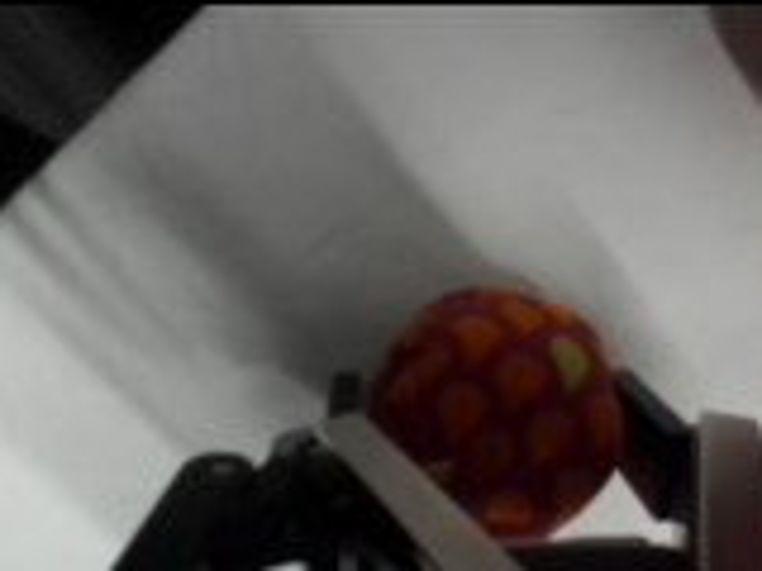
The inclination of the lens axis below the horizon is 76°.
